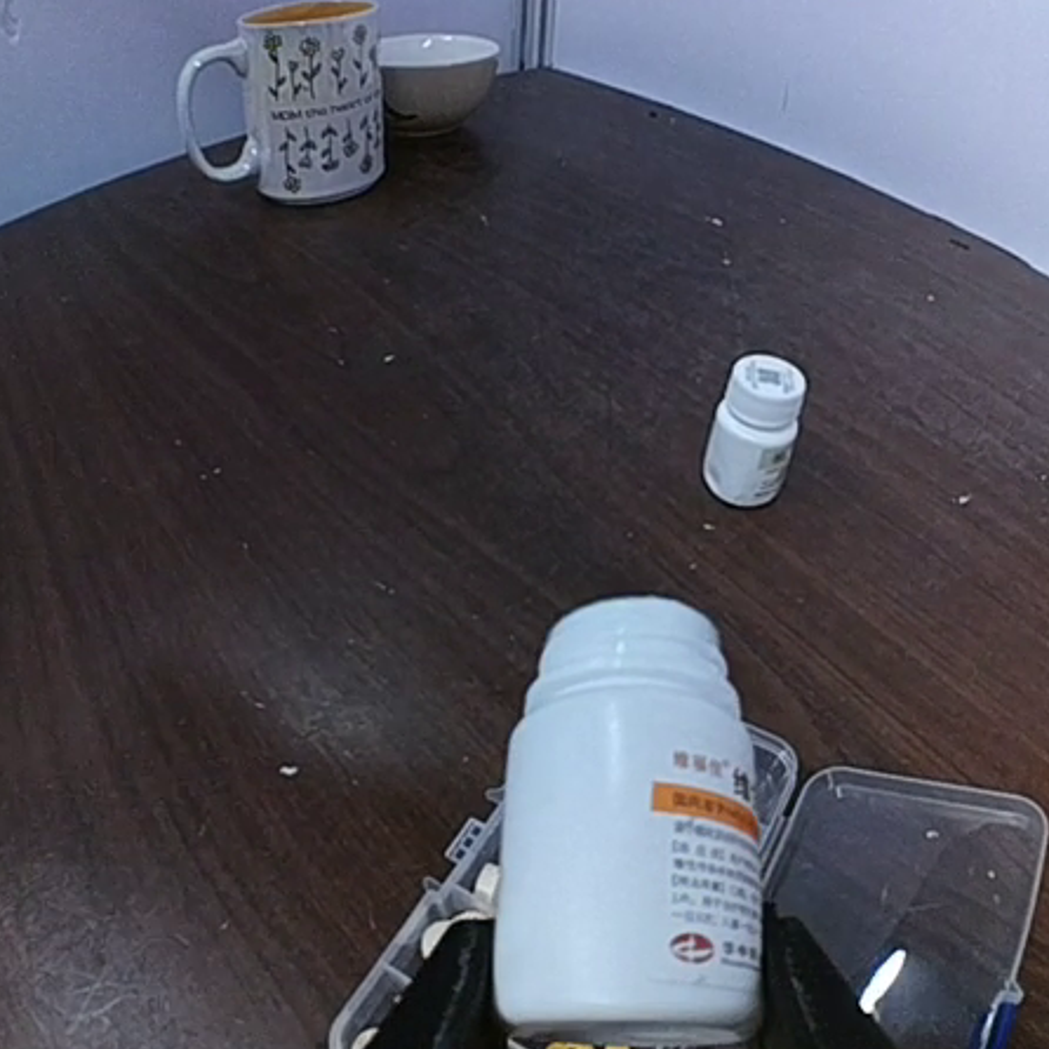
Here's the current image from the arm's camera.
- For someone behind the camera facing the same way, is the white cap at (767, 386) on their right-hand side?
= yes
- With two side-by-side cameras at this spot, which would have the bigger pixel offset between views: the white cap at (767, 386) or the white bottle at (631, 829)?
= the white bottle
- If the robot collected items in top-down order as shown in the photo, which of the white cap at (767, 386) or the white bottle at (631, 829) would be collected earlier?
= the white cap
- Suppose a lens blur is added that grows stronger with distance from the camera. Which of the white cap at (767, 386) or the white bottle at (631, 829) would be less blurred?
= the white bottle
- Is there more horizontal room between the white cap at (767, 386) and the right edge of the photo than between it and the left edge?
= no
